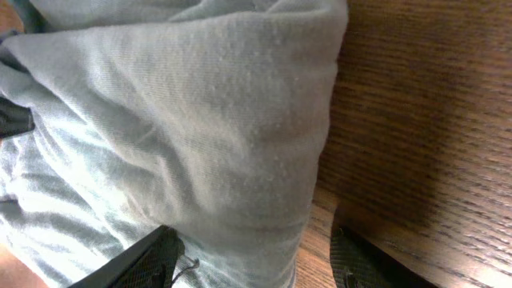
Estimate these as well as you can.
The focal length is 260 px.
Looking down from my wrist, is the fabric located at (173, 89) off to my left?

yes

Along the gripper's pointing direction, how far is the fingertip plane from the fabric located at (173, 89)? Measure in inches.

approximately 0.5 inches

Using the camera on my hand, how far up or down is the fabric located at (173, 89) from where I point? Measure in inches.

up by 2.0 inches

